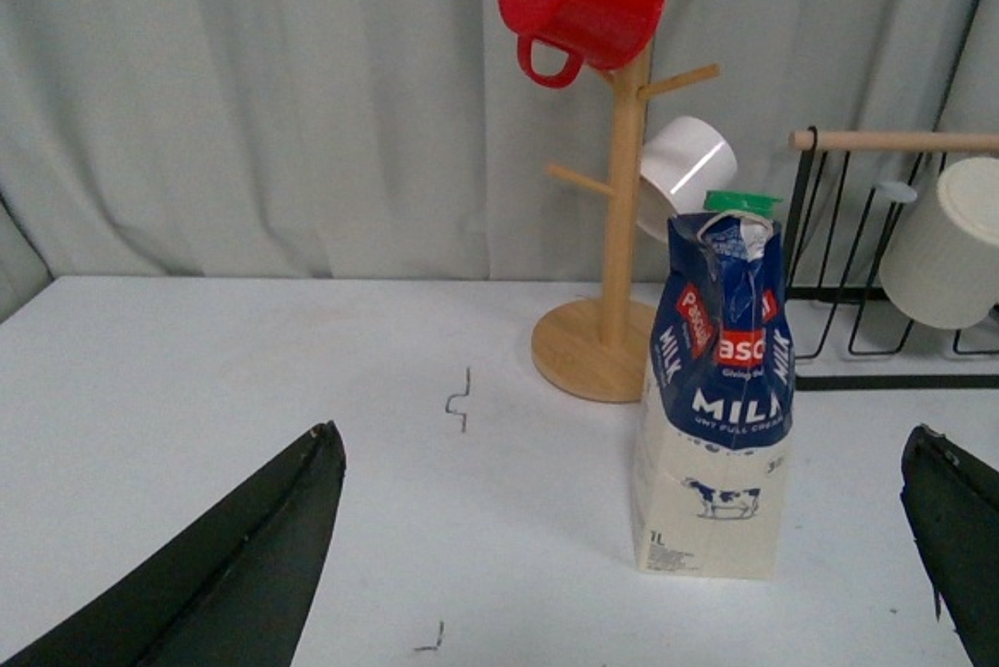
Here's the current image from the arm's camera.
gripper-closest of the wooden mug tree located at (592, 340) and the green cap located at (722, 199): green cap
sideways offset of the small white mug located at (969, 240) from fingertips (centimeters; positive means right): +25.1
fingertip plane to the small white mug located at (969, 240) (centimeters): 29.9
